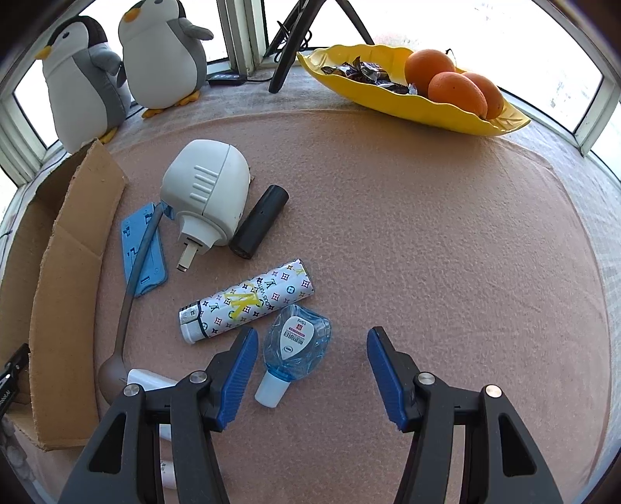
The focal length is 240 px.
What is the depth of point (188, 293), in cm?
14.1
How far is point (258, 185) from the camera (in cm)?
17.5
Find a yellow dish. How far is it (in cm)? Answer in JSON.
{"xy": [427, 105], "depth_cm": 15.1}
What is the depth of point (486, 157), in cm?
19.5
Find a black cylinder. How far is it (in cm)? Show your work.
Location: (259, 221)
Endpoints: (248, 214), (270, 228)
Span in pixels = √((270 - 248)² + (228 - 214)²) = 26 px
Real span ≈ 1.6 cm
Distance = focal length × real span / span in pixels = 240 × 1.6 / 26 = 14.8 cm
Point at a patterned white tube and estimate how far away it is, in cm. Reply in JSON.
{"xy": [248, 301], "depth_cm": 12.8}
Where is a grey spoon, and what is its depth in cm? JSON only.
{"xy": [128, 302], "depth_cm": 13.3}
